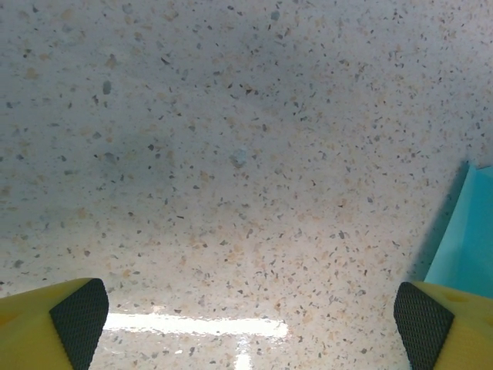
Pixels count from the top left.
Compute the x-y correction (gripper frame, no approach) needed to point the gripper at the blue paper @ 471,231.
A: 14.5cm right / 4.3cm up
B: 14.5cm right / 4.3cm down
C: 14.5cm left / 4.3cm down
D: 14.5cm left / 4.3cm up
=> B: 14.5cm right / 4.3cm down
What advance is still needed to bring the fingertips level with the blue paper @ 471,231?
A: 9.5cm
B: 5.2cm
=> A: 9.5cm
